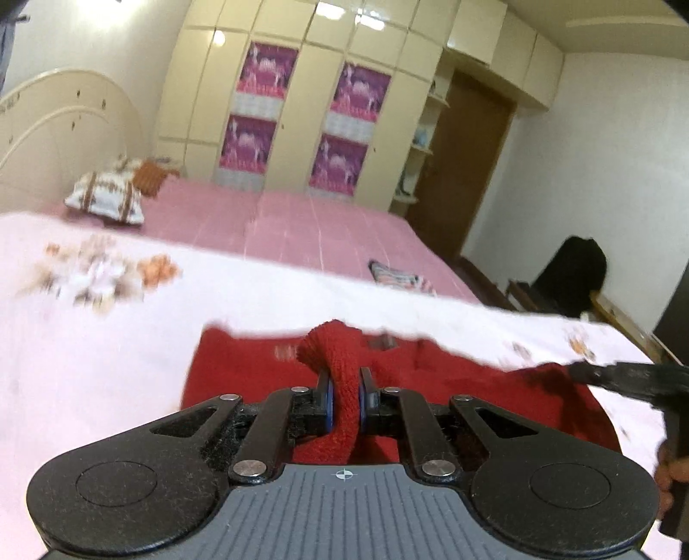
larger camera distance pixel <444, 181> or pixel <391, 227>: Pixel <444, 181>
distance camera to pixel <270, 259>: 1.04 meters
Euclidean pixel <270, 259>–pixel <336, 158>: 1.63 meters
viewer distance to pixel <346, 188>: 2.49 meters
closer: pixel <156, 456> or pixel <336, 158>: Pixel <156, 456>
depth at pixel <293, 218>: 1.46 meters
